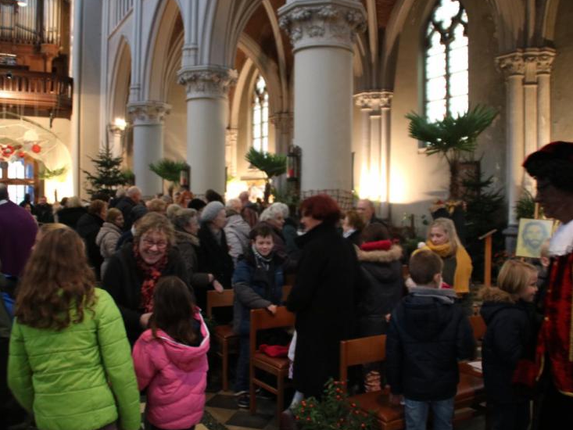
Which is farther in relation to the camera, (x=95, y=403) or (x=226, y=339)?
(x=226, y=339)

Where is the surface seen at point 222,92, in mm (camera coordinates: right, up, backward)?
(-1538, 2933, -13943)

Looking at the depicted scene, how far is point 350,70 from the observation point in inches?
356

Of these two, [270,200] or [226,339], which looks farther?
[270,200]

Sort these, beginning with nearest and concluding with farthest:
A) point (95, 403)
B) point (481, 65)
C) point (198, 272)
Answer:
1. point (95, 403)
2. point (198, 272)
3. point (481, 65)

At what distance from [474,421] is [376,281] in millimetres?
1540

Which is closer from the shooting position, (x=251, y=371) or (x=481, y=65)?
(x=251, y=371)

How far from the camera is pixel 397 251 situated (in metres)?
4.33

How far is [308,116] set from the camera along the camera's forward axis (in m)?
9.00

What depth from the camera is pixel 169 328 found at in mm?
3070

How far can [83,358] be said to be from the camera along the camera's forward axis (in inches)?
98.1

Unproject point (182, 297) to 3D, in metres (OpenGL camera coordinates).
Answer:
(-0.55, -0.43, -3.06)

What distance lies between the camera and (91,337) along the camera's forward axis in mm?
2515

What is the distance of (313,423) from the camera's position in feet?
11.8

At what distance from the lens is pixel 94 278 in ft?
8.59

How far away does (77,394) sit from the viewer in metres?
2.49

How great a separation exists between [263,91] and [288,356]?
68.1 feet

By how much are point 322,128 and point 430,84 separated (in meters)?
8.79

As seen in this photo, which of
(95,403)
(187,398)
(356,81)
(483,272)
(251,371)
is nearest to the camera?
(95,403)

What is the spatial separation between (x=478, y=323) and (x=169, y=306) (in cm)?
271

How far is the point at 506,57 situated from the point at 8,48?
2042cm

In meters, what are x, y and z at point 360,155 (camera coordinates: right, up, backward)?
(2.29, 1.85, -18.05)

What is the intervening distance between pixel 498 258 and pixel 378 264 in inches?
330
